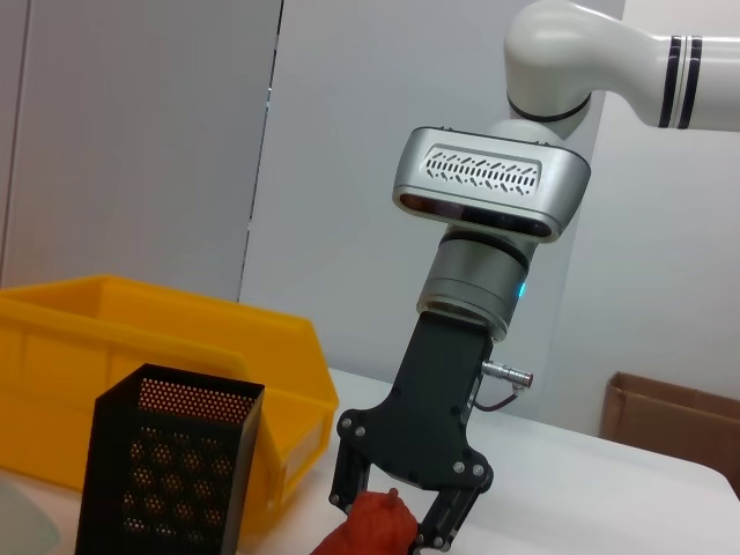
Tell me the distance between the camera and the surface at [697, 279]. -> About 259.3 cm.
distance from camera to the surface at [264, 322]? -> Maybe 55.2 cm.
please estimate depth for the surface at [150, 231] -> I'd estimate 71.2 cm.
